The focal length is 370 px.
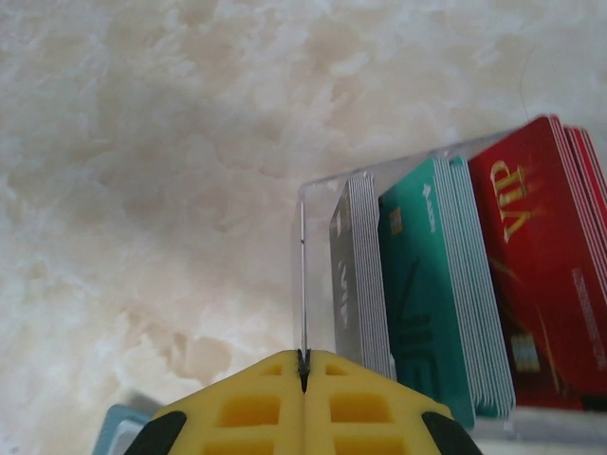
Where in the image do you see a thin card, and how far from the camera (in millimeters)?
(302,285), 203 millimeters

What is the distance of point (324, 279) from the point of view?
0.659 feet

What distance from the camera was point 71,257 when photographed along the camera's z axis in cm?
25.7

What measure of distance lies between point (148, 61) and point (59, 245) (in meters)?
0.163

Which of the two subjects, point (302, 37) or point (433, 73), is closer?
point (433, 73)

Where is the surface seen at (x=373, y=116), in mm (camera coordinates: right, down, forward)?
(42, -70, 227)

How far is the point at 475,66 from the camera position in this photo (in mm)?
218

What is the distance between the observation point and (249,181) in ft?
0.774

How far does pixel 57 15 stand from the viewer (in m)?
0.370

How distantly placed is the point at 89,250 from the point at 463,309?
0.240 m

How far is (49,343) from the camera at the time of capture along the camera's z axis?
0.238 meters

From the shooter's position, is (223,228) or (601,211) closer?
(601,211)

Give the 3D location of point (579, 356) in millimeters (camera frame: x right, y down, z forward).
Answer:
(78, 35, 104)

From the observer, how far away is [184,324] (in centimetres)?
21.5

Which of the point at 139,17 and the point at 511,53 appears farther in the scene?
the point at 139,17

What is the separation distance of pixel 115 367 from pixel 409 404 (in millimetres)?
207

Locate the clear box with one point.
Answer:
(318,238)

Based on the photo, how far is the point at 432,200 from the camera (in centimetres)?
13.5

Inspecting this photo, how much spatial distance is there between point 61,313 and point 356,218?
21.3 cm
